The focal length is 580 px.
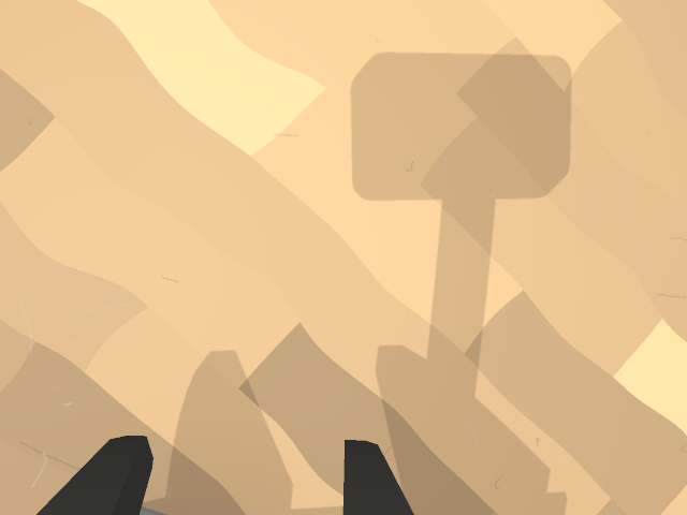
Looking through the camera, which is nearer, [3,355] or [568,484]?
[3,355]

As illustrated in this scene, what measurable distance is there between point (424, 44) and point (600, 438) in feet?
0.419

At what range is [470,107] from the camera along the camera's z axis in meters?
0.161

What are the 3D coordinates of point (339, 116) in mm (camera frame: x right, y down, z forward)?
(-1, -38, 156)

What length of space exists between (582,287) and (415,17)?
9.1 centimetres

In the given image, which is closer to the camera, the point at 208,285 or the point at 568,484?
the point at 208,285

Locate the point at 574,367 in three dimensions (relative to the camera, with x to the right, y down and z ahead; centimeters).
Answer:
(6.9, 3.3, 17.3)

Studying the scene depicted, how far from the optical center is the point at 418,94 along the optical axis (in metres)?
0.158

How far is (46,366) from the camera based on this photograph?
0.501ft

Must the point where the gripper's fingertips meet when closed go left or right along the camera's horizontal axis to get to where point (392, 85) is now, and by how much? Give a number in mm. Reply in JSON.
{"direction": "right", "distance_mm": 32}

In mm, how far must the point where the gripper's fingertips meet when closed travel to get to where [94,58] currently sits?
104

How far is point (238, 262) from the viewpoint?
157mm

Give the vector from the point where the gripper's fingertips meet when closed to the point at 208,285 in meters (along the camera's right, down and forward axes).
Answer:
(-0.018, -0.030, 0.043)

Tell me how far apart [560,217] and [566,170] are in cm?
1.4

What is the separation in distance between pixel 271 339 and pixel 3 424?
0.240ft

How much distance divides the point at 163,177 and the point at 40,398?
0.067 metres

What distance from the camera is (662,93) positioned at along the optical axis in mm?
168

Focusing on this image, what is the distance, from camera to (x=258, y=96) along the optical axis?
153 mm

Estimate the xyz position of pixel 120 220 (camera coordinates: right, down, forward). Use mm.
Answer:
(-58, -10, 151)

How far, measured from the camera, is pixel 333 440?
0.165 m

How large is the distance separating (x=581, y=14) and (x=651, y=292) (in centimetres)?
8.4

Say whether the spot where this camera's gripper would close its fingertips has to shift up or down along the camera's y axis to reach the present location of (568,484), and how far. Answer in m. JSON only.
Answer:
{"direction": "down", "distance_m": 0.032}

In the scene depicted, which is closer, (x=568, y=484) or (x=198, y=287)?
(x=198, y=287)

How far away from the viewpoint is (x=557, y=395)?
0.173 m

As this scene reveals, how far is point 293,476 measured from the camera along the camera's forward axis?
6.49 inches
